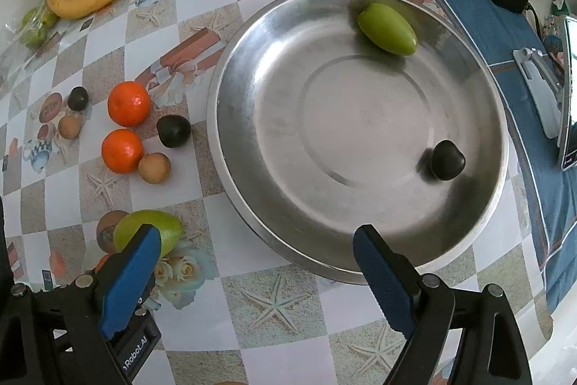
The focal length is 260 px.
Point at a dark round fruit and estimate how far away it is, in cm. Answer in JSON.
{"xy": [173, 128], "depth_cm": 19.1}
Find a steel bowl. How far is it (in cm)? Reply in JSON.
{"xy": [325, 128], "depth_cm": 19.0}
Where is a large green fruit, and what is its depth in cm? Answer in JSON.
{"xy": [379, 21], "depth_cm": 17.3}
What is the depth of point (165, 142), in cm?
19.3
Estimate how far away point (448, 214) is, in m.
0.149
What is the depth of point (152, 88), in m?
0.227
